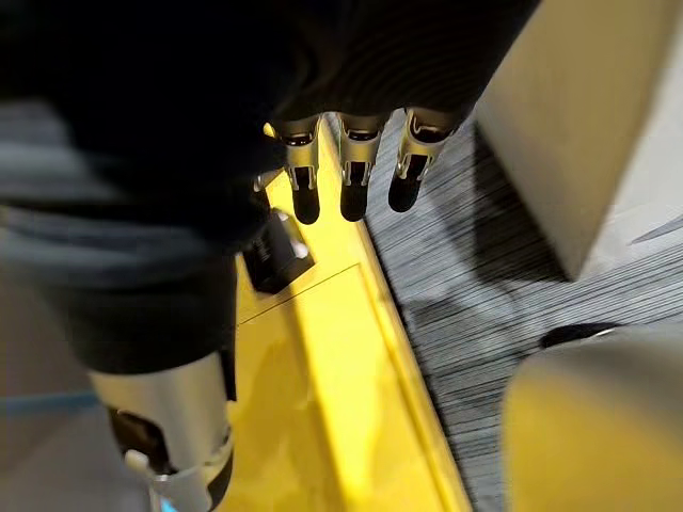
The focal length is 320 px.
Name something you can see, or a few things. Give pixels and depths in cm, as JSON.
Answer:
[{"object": "pale box", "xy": [598, 118], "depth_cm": 19.6}, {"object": "grey carpet", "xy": [479, 308], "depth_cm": 55.3}]

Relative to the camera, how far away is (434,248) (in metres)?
0.605

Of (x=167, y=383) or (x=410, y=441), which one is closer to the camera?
(x=167, y=383)

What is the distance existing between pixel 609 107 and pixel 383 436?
1.283 ft

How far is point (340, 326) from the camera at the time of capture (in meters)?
0.456

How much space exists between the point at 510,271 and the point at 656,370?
0.477 meters

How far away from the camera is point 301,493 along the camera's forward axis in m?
0.419

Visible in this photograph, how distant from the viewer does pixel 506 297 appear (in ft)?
1.753

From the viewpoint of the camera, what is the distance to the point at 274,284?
491 millimetres

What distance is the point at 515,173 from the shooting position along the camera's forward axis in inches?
19.70

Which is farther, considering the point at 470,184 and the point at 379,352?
the point at 470,184

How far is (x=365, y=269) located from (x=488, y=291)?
0.235m

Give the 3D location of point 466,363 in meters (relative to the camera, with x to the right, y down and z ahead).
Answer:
(0.228, 0.163, 0.552)

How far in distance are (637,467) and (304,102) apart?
0.132 meters

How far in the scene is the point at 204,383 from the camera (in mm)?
65

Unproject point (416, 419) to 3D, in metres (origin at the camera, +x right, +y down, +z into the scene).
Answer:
(0.106, 0.193, 0.409)

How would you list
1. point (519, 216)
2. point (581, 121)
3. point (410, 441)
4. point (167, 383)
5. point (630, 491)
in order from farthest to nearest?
point (519, 216) → point (410, 441) → point (581, 121) → point (630, 491) → point (167, 383)

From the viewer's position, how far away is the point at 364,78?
0.198ft
